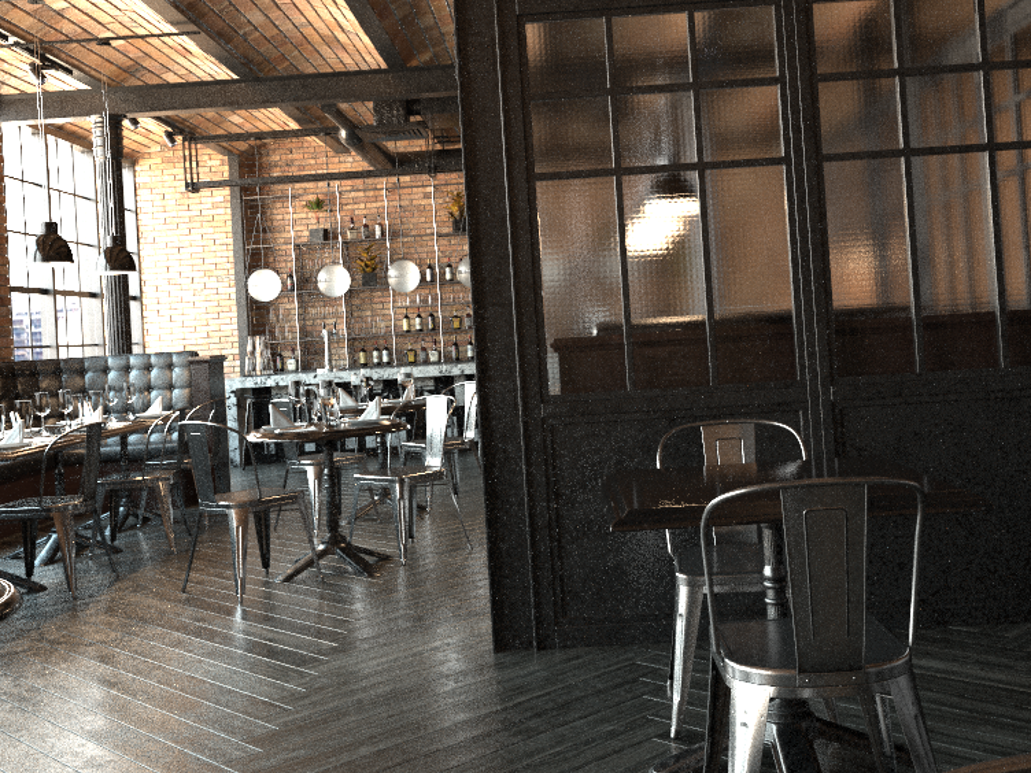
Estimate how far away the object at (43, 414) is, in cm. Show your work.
Endpoints: (39, 390), (45, 432)
True span: about 25.4 cm
Span in pixels = sqrt((45 - 39)^2 + (432 - 390)^2) = 42 px
Focal length: about 1220 px
Depth = focal length * true span / span in pixels = 1220 * 25.4 / 42 = 737.8 cm
